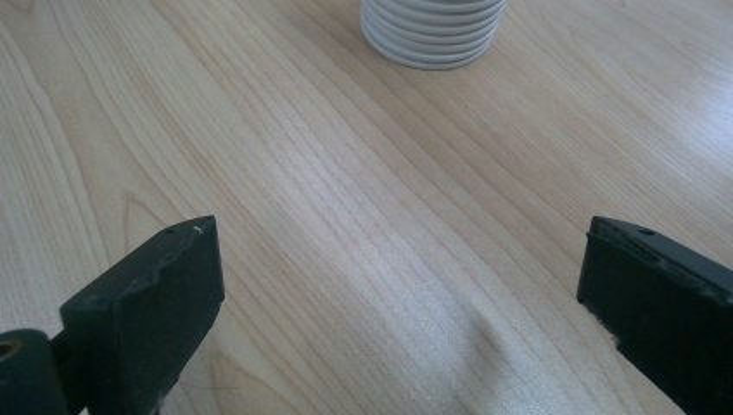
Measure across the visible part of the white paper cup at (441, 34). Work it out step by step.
Real span ≈ 6.2 cm
Opposite edges: (365, 34), (491, 34)
Span in pixels = 491 - 365 = 126 px
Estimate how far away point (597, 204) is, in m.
0.153
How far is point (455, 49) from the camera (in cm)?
17.9
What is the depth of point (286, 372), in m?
0.118
